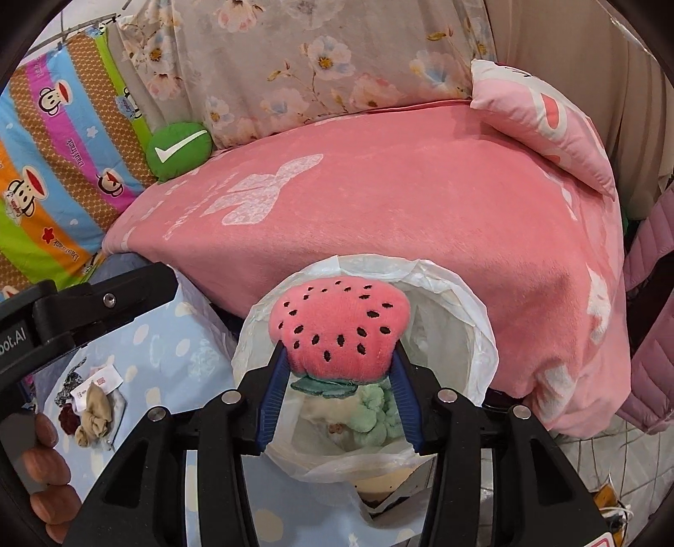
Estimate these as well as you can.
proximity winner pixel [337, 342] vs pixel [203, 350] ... pixel [337, 342]
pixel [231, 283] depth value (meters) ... 0.48
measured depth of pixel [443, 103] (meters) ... 0.63
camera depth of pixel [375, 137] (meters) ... 0.55
